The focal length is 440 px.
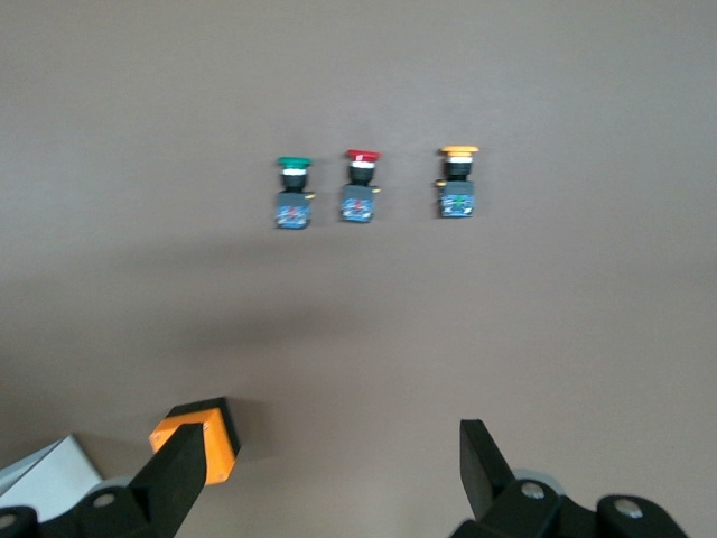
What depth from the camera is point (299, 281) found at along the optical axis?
523 mm

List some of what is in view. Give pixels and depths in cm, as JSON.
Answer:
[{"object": "yellow button", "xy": [457, 181], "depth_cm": 48.3}]

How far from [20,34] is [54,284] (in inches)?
10.94

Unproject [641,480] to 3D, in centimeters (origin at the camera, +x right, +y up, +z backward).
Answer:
(37.9, -28.4, -58.2)

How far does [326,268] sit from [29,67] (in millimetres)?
394

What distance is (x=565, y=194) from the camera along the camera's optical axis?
0.504 meters

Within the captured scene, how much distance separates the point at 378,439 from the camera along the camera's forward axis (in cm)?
56.7

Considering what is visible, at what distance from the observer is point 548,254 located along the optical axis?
20.39 inches

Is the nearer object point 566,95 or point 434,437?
point 566,95

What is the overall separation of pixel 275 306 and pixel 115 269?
0.196 metres

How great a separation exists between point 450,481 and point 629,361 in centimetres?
27.9

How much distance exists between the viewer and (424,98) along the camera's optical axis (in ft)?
1.581

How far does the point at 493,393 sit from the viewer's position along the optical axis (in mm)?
554

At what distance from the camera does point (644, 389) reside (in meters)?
0.554

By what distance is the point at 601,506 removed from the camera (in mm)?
96

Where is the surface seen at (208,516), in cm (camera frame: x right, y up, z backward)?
(-20.9, -33.7, -59.0)

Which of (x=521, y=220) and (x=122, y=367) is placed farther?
(x=122, y=367)

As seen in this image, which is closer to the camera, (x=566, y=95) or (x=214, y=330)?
(x=566, y=95)
